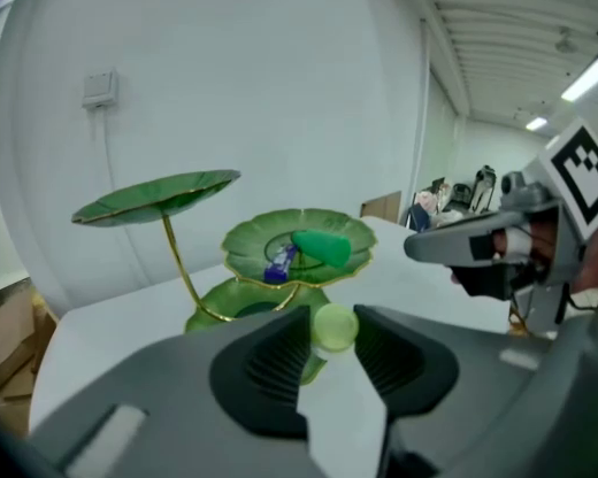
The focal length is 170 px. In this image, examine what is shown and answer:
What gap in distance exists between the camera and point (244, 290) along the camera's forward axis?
35.3cm

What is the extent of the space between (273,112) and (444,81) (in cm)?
335.1

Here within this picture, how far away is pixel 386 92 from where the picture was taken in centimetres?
74.7

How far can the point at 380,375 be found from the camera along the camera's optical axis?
77 millimetres

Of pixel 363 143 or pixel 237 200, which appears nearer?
pixel 237 200

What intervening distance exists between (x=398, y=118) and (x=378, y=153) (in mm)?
369

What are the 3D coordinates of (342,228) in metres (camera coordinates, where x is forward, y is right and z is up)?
(0.270, 0.069, 0.017)

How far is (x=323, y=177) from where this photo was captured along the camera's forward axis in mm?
722

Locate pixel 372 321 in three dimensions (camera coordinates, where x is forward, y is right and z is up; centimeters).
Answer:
(8.8, 4.0, -4.7)

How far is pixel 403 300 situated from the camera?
32.6 centimetres

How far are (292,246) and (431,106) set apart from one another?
9.941 feet

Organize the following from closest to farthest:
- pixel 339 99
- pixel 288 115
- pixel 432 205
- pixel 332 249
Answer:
1. pixel 332 249
2. pixel 288 115
3. pixel 339 99
4. pixel 432 205

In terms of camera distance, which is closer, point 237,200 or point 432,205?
point 237,200

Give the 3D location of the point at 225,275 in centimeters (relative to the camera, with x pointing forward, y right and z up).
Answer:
(43.8, -18.8, -9.4)

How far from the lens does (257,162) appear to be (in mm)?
528

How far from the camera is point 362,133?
76.5 centimetres

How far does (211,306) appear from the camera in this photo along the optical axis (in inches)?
12.07

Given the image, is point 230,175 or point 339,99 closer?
point 230,175

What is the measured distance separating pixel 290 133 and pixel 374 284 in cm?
55.1

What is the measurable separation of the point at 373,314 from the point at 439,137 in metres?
3.755

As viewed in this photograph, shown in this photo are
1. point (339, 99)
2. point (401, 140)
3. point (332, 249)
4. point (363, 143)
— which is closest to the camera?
point (332, 249)

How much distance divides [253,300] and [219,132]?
44.6 centimetres

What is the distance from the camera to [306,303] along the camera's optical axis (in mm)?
318
